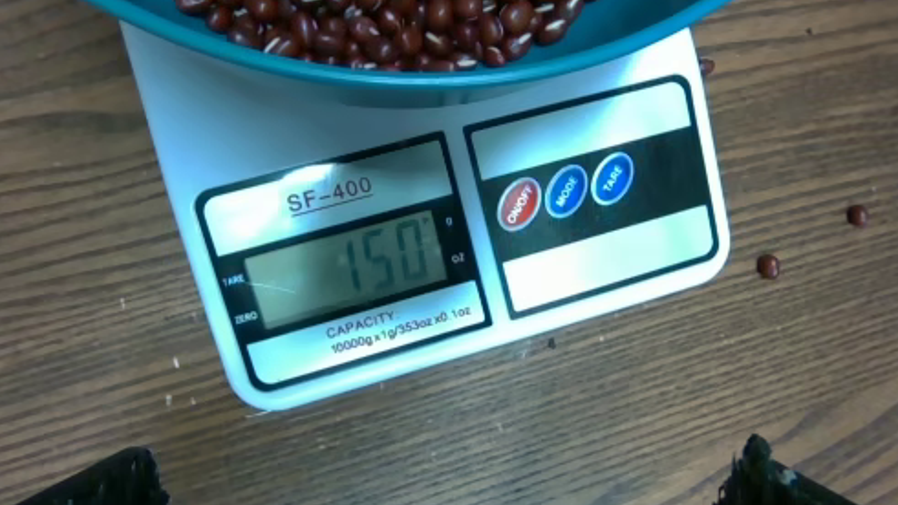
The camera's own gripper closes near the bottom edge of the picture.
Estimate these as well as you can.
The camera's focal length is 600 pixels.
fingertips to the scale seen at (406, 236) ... Left: 1.3 cm, up: 0.9 cm, forward: 8.1 cm.
